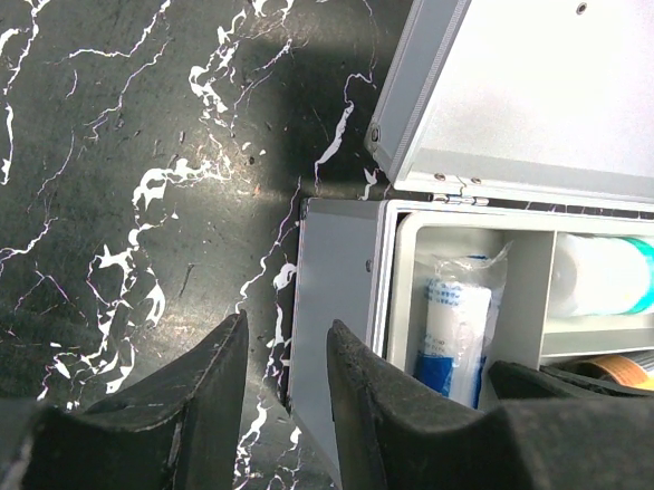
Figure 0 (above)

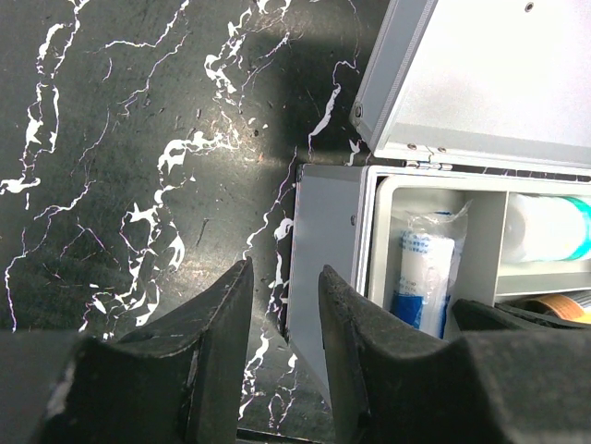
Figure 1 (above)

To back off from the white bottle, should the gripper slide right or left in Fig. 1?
Left.
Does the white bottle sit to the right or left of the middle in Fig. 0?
Right.
